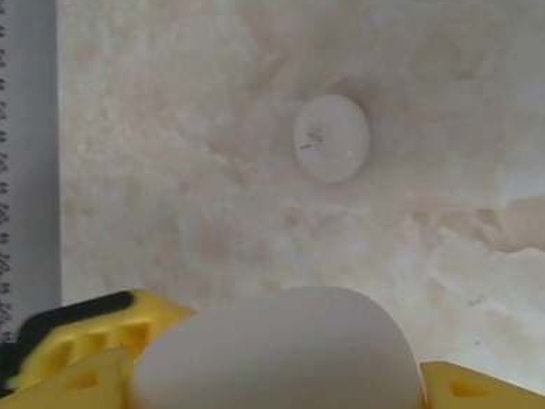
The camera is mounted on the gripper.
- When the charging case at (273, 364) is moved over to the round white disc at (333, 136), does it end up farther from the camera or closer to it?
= farther
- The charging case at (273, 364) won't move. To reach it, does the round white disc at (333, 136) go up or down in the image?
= down
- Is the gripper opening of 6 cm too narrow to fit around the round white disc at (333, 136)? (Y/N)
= N
